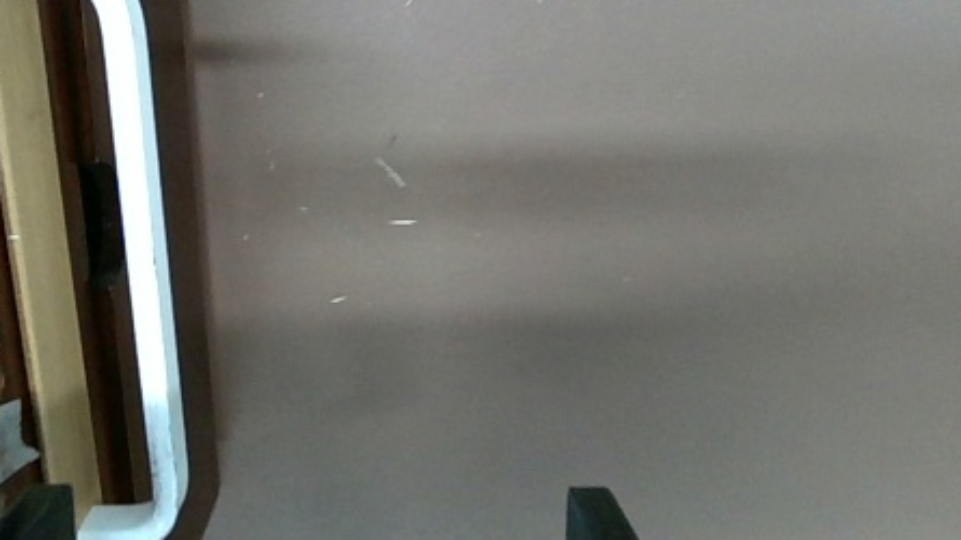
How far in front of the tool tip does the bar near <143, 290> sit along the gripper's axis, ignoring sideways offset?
58 mm
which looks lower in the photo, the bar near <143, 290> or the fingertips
The fingertips
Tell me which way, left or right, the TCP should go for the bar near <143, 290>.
Left
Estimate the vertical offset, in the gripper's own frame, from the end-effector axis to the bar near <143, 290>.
31 mm up
